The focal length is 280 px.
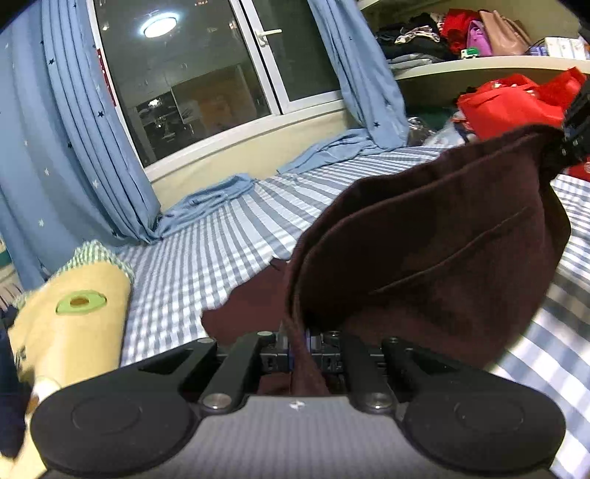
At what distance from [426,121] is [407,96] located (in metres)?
0.288

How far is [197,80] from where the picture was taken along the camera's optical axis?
3.882 feet

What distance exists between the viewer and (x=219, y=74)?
1.217m

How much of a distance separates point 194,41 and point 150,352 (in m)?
1.531

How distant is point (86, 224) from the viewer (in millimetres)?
1036

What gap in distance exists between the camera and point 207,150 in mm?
1244

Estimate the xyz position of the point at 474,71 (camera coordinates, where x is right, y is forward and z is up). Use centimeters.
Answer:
(82.1, 83.8, 84.9)

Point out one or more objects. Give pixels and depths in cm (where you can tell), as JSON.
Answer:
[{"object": "maroon T-shirt", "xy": [435, 258]}, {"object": "bed", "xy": [207, 258], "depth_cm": 75.9}]

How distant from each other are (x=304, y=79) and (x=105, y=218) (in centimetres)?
130.9

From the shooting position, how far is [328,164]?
4.044 ft

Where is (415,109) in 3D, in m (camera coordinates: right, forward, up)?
(0.668, 1.272, 0.821)

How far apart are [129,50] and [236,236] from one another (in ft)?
4.241

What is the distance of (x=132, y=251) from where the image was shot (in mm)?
1093

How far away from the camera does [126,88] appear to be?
1.041 meters

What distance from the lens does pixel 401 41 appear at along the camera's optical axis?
0.986 metres

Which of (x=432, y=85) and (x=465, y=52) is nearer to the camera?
(x=465, y=52)

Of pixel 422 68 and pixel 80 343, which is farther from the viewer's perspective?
pixel 422 68

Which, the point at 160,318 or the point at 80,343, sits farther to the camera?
the point at 160,318
